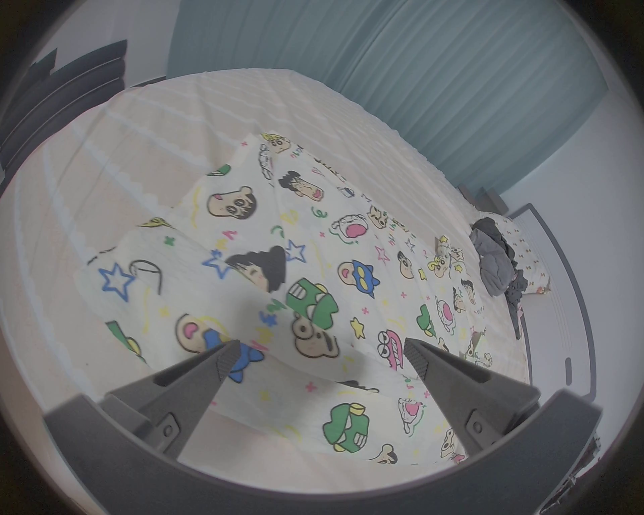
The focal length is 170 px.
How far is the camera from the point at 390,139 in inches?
25.21

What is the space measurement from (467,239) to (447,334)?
466mm

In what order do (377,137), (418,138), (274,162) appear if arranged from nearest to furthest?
1. (274,162)
2. (377,137)
3. (418,138)

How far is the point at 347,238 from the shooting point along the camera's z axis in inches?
8.54

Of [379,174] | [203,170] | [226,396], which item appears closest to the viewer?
[226,396]

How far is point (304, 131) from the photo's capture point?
1.030 ft

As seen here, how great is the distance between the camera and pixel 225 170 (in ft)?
0.55

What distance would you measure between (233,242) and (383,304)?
0.17 metres

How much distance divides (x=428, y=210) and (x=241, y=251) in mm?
483

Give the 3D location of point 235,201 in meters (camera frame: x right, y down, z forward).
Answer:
(-0.082, -0.054, 0.152)

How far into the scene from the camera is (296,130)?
302 millimetres

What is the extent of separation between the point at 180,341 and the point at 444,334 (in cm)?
31.9

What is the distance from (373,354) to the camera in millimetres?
149

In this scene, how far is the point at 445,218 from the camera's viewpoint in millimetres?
479

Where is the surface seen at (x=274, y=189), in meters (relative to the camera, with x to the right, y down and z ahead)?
(-0.049, -0.071, 0.173)

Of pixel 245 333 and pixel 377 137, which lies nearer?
pixel 245 333

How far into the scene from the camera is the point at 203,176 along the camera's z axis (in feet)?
0.49

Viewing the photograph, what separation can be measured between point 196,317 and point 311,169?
236 mm

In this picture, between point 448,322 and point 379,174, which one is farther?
point 379,174

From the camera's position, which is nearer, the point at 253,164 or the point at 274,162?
the point at 253,164

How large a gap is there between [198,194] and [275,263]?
10.2 centimetres

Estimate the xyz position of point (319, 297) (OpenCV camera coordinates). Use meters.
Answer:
(-0.001, 0.036, 0.153)

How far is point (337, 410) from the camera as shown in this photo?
11.1 centimetres
